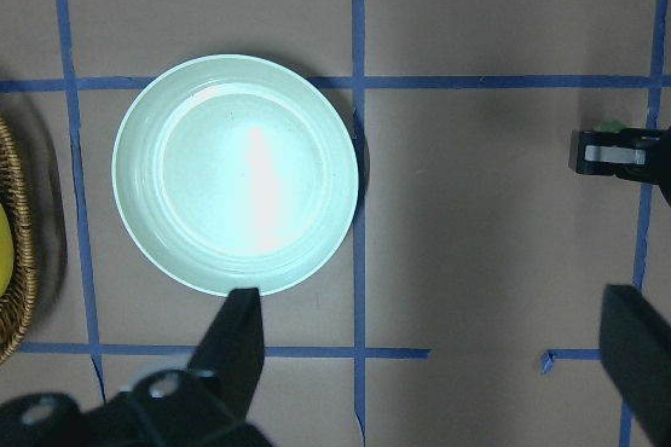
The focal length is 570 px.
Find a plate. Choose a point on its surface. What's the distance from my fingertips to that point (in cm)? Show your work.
Where the fingertips would meet: pixel (430, 304), depth ≈ 15.9 cm
Plate: pixel (236, 169), depth ≈ 46.9 cm
Ahead = object depth − fingertip depth = 46.9 − 15.9 = 31.0 cm
Right of the fingertips ≈ -13.8 cm
Down from the fingertips ≈ -3.6 cm
Total distance = √(ahead² + right² + down²) = √(31.0² + (-13.8)² + (-3.6)²) = 34.1 cm
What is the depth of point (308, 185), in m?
0.468
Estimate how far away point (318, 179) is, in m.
0.466
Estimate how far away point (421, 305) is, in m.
0.492
